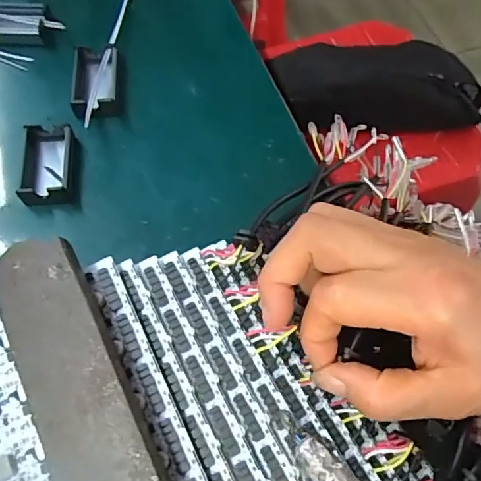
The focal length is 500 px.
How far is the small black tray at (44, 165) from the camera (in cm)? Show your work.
Endpoints: (39, 125), (39, 205)
Real size ≈ 5.1 cm
Size in pixels = 205 - 125 = 80 px
Distance from the camera = focal length * real size / size in pixels = 500 * 5.1 / 80 = 31.9 cm
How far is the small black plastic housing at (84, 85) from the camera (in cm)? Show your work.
Endpoints: (83, 47), (83, 120)
Real size ≈ 5.1 cm
Size in pixels = 120 - 47 = 73 px
Distance from the camera = focal length * real size / size in pixels = 500 * 5.1 / 73 = 34.9 cm
